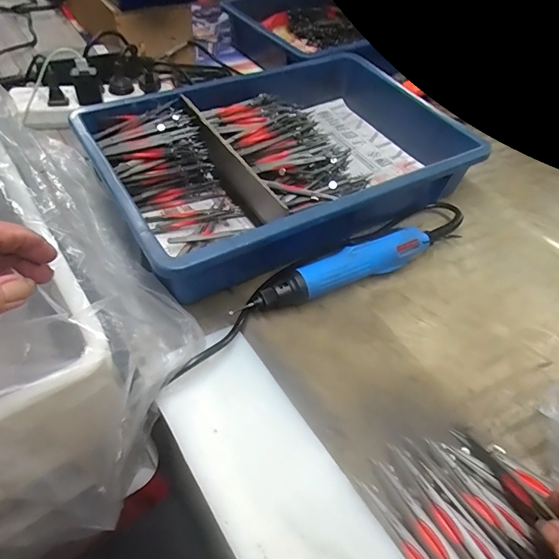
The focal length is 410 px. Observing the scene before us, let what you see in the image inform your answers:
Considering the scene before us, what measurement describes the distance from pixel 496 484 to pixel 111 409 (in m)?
0.299

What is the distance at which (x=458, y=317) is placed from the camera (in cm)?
43.2

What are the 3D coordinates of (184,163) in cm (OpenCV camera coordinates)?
(-11.2, -13.6, 48.7)

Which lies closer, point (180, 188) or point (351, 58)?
point (180, 188)

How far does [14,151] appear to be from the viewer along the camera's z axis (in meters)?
0.387

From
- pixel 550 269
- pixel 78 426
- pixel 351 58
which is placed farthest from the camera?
pixel 351 58

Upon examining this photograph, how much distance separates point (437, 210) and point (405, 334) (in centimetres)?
19.8

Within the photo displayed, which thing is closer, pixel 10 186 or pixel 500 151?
pixel 10 186

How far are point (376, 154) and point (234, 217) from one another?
249mm

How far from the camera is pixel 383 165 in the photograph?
0.585m

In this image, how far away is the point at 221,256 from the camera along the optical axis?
361 millimetres

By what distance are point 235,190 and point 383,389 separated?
296mm

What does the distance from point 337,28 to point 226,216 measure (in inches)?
21.88

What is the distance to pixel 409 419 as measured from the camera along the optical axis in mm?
353

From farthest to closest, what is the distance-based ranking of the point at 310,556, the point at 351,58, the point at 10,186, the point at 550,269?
the point at 351,58 > the point at 550,269 > the point at 10,186 > the point at 310,556

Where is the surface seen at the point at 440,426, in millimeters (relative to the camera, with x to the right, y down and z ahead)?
(137, 125, 351)

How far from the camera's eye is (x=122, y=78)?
604 millimetres

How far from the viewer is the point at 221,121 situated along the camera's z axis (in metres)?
0.517

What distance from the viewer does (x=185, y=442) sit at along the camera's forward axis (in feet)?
1.028

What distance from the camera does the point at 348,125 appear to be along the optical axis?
0.643 metres

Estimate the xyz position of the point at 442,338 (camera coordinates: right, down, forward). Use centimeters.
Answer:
(16.4, 5.9, 41.5)

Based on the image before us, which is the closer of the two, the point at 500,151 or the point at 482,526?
the point at 482,526

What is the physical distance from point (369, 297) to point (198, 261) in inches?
7.46
